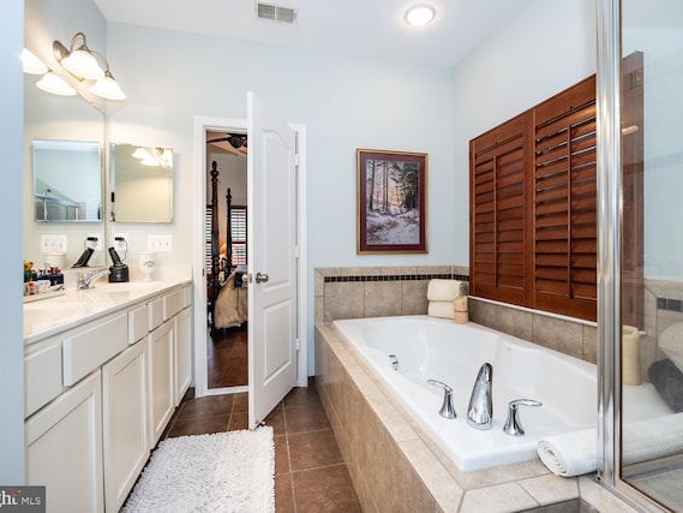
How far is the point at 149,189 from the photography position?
232 cm

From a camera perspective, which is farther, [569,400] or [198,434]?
[198,434]

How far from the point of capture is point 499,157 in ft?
7.21

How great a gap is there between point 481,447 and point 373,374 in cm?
68

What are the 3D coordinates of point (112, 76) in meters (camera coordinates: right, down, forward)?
(-1.53, -1.20, 2.19)

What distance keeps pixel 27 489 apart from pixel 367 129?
2654 millimetres

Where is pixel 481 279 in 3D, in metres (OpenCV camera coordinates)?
(1.05, 0.17, 2.40)

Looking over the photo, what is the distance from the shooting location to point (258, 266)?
1.96m

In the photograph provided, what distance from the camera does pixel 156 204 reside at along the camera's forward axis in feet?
7.66

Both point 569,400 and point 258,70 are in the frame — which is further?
point 258,70

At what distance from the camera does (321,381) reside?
2311 millimetres

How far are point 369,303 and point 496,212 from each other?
1171 millimetres

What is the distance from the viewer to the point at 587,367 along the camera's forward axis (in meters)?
1.48

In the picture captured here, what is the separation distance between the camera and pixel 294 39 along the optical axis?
2.44 m

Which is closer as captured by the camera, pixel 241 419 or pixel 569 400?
pixel 569 400

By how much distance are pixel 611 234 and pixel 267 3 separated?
7.56ft

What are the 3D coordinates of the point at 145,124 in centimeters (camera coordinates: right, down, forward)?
(-138, -94, 232)

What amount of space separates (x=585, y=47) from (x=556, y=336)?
1494mm

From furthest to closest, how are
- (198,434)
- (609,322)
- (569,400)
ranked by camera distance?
1. (198,434)
2. (569,400)
3. (609,322)

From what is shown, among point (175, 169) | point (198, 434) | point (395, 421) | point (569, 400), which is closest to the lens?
point (395, 421)

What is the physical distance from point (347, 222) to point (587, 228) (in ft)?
5.19

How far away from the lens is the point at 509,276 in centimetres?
211

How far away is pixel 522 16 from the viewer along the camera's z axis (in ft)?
6.59
